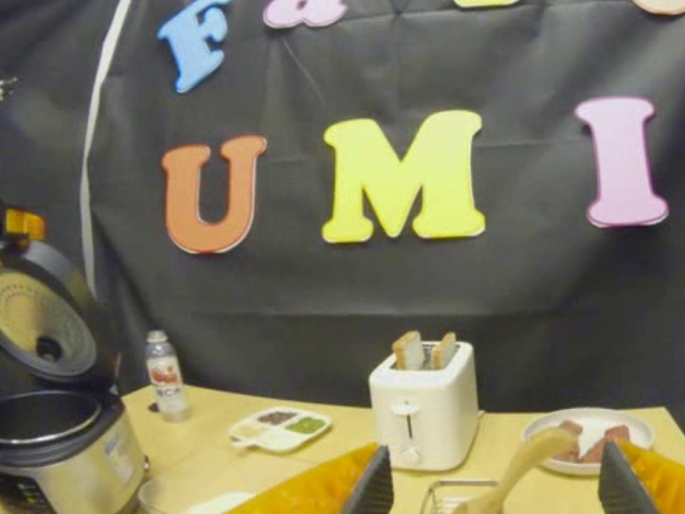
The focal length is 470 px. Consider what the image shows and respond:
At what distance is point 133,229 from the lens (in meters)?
1.223

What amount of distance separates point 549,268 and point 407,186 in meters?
0.359

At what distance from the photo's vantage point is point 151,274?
1.201 m

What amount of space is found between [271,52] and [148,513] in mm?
1163

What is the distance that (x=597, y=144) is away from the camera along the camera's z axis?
0.792 metres

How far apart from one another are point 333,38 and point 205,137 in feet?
1.429

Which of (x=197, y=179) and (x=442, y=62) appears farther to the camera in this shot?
(x=197, y=179)

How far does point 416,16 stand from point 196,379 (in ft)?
3.814

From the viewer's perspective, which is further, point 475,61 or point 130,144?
point 130,144

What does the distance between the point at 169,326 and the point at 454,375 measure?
0.849m

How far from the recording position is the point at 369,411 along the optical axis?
2.890ft

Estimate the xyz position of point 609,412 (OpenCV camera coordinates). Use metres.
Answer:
(0.427, 0.300, 0.635)

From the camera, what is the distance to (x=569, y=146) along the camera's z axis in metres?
0.830

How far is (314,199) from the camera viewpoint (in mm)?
1050

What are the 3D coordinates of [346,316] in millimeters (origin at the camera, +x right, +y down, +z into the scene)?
(5, 144, 1007)

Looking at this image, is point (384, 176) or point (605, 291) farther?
point (384, 176)

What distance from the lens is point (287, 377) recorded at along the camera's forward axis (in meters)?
1.059

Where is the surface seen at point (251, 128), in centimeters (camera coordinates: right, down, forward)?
(-24.9, -35.9, 112.7)

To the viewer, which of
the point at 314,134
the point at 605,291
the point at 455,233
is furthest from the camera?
the point at 314,134

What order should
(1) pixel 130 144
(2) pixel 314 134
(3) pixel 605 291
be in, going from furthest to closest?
1. (1) pixel 130 144
2. (2) pixel 314 134
3. (3) pixel 605 291

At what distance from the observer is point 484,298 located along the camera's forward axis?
2.921ft

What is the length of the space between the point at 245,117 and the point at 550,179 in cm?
76.8

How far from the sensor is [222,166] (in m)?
1.149
